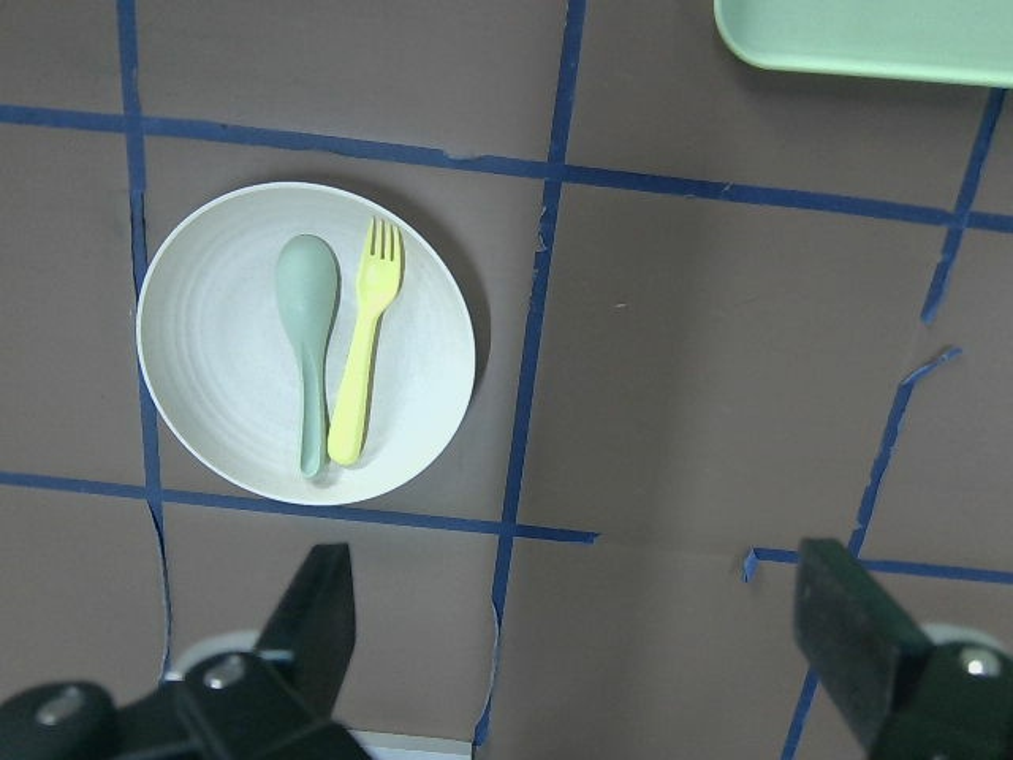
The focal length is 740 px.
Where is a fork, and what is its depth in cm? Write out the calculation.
Location: (377, 284)
Edge pixels: (342, 464), (390, 223)
Size in pixels = sqrt((390 - 342)**2 + (464 - 223)**2) = 246 px
True size ~ 15.4 cm
Depth = focal length * true size / size in pixels = 740 * 15.4 / 246 = 46.3 cm
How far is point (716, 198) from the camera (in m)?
0.428
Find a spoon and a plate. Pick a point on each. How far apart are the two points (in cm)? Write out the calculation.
Spoon: at (307, 277), depth ~ 43.4 cm
Plate: at (219, 371), depth ~ 46.2 cm
Gap in the image plane ~ 8.4 cm
Depth gap = 46.2 - 43.4 = 2.8 cm
Distance = sqrt(gap in the image plane**2 + depth gap**2) = sqrt(8.4**2 + 2.8**2) = 8.9 cm
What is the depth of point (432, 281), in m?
0.441
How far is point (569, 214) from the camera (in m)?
0.432
